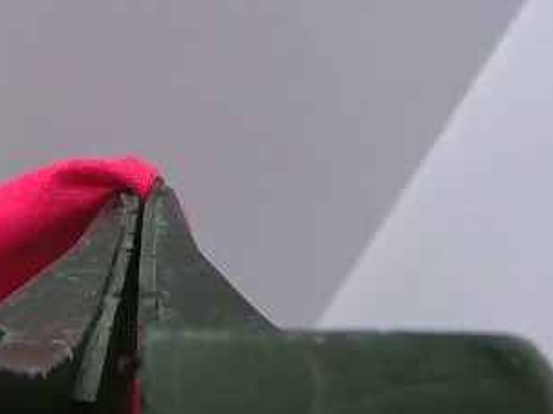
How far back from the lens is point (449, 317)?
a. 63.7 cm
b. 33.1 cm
a
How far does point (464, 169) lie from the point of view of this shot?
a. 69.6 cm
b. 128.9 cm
a
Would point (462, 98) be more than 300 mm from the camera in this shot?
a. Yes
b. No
a
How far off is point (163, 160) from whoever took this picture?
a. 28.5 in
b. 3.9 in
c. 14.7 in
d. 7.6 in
a
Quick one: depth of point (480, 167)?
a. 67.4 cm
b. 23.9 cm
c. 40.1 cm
a
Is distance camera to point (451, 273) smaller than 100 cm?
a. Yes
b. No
a
